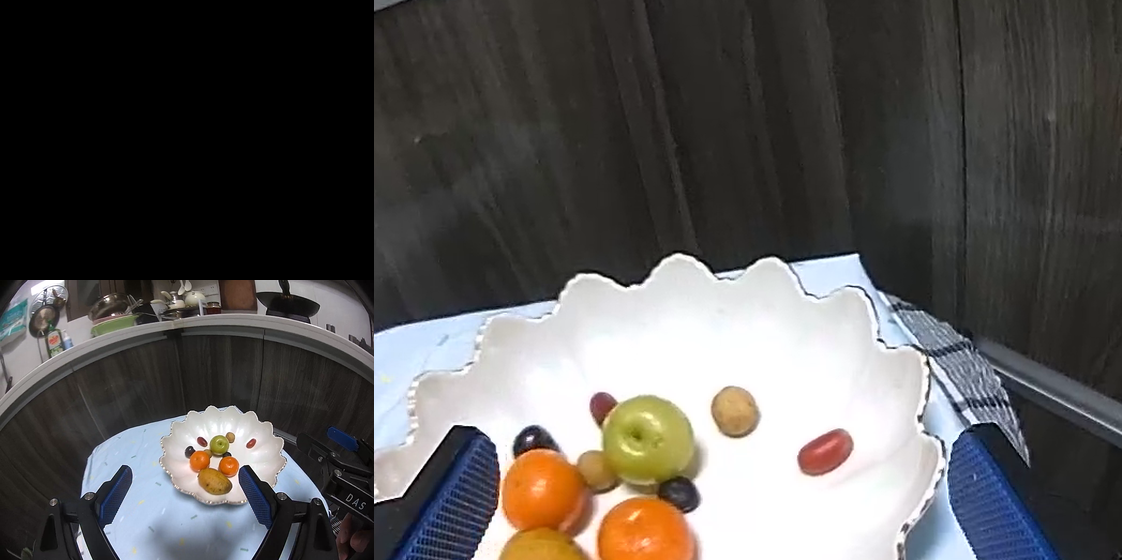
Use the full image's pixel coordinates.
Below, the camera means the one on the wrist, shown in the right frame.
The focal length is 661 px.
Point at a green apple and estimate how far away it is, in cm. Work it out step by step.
Pixel: (646, 440)
Edge pixels: (604, 454), (691, 428)
Apparent span = √((691 − 604)² + (454 − 428)²) = 91 px
Actual span ≈ 4.7 cm
Distance = focal length × actual span / apparent span = 661 × 4.7 / 91 = 34.1 cm
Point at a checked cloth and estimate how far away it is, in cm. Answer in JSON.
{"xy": [965, 370], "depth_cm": 38.2}
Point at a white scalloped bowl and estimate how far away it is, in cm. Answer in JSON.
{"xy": [821, 542], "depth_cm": 28.8}
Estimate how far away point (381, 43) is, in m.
0.517
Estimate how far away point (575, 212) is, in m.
0.694
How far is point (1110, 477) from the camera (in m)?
0.403
